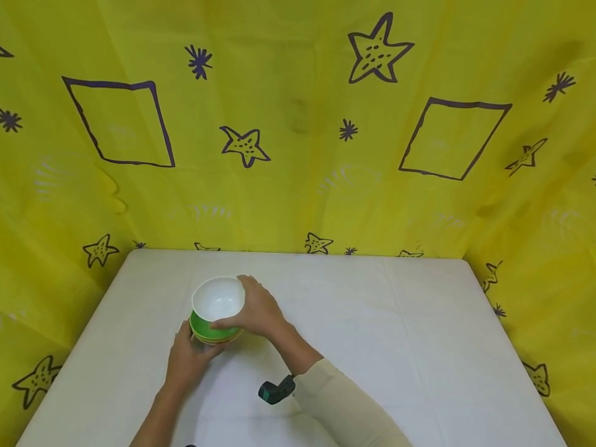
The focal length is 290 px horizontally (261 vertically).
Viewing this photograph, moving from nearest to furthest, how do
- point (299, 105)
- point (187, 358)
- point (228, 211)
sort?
point (299, 105), point (187, 358), point (228, 211)

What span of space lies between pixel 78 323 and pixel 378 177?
0.784m

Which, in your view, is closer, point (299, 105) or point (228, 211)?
point (299, 105)

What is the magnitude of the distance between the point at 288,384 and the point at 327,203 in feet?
1.422

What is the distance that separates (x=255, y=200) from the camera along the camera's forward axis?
0.709 metres

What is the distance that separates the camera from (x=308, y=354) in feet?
1.549

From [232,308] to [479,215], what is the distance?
650mm

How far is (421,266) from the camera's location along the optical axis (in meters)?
0.847

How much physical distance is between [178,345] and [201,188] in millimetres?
366

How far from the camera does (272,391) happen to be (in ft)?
1.504

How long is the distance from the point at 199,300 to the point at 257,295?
5.26 inches

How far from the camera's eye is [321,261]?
843 millimetres

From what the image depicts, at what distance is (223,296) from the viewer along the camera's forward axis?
612 millimetres

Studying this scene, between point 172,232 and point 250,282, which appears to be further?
point 172,232

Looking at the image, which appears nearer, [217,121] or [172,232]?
[217,121]

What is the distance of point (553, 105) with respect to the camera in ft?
1.685

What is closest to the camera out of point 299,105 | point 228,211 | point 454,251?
point 299,105

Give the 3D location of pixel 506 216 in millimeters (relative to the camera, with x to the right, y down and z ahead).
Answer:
(551, -21, 751)

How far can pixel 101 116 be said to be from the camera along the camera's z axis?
525 mm

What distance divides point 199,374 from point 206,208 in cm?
39.3

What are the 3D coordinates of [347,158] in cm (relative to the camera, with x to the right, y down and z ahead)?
(10.4, -15.2, 61.2)

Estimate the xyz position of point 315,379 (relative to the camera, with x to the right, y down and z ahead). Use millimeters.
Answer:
(26, 258, 436)

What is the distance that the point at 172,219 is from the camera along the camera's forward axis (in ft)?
2.441
